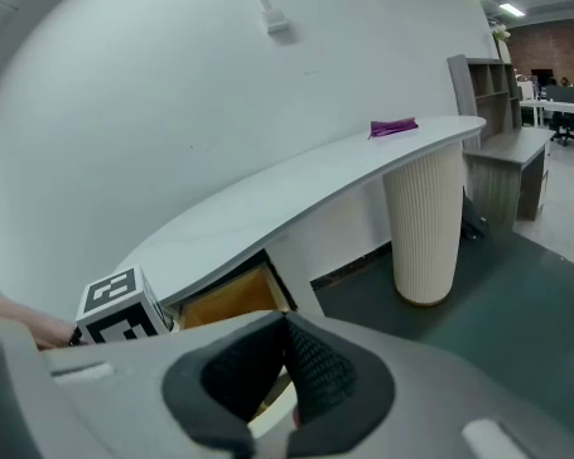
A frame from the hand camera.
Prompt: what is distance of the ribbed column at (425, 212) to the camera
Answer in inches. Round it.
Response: Roughly 21 in.

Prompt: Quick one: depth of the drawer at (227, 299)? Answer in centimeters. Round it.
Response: Roughly 44 cm.

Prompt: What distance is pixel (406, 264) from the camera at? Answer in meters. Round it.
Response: Roughly 0.72 m.

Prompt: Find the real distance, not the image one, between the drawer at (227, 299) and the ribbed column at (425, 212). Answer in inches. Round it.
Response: Roughly 26 in.

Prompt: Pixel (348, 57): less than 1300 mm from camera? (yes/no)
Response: Yes.

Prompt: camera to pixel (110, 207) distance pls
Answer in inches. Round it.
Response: Roughly 28 in.

